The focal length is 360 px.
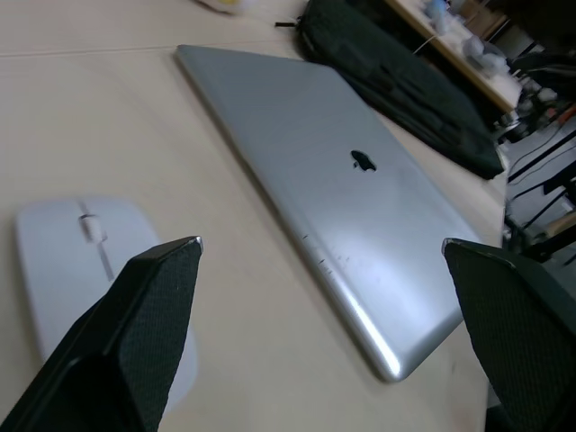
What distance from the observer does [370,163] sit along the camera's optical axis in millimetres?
343

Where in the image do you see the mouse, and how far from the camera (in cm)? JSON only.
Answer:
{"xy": [72, 262], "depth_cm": 14.4}

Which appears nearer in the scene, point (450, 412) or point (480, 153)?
point (450, 412)

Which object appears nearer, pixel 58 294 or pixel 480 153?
pixel 58 294

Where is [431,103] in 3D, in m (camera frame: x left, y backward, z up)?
(-0.241, -0.595, 0.194)

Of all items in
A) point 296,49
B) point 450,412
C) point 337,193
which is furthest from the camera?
point 296,49

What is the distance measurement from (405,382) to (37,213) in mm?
203

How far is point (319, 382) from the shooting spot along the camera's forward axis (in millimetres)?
171

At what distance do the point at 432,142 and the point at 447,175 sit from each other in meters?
0.06

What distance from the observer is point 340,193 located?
0.938ft

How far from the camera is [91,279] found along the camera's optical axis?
143 mm

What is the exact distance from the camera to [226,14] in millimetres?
420

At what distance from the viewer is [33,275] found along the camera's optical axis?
0.14 m

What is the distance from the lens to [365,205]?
0.29 meters

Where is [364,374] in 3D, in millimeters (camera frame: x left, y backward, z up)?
(-40, -187, -83)

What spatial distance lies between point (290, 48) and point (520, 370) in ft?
1.52

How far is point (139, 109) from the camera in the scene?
0.768 feet

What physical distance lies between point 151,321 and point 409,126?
0.49 metres
